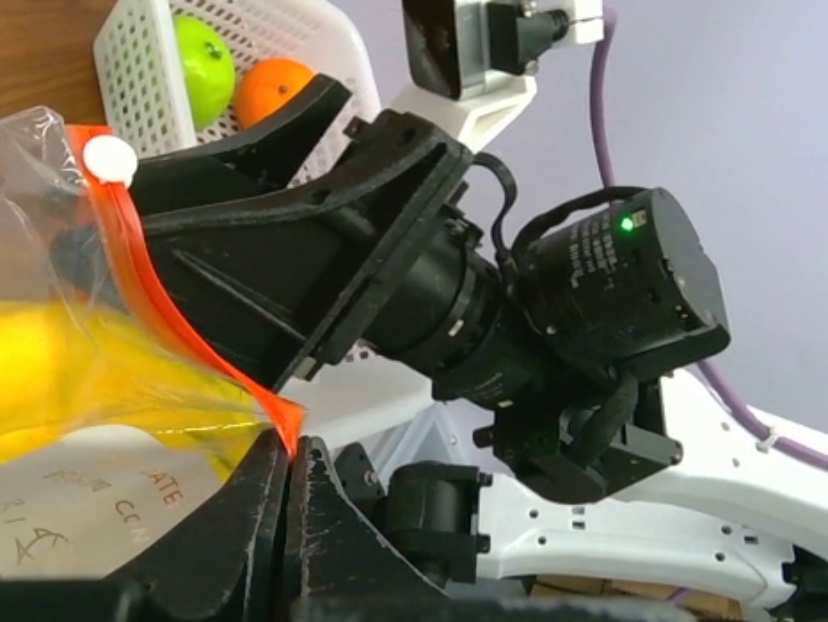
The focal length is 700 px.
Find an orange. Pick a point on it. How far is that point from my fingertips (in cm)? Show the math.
Where the fingertips would meet: at (292, 447), depth ~ 14.8 cm
Orange: at (274, 79), depth ~ 56.2 cm
Forward = object depth - fingertip depth = 56.2 - 14.8 = 41.4 cm
Right of the fingertips ~ -3.8 cm
Down from the fingertips ~ -23.0 cm
Distance = sqrt(forward**2 + right**2 + down**2) = sqrt(41.4**2 + (-3.8)**2 + (-23.0)**2) = 47.5 cm
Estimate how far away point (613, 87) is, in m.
0.600
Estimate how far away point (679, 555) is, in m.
0.437
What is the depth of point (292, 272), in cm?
21.5
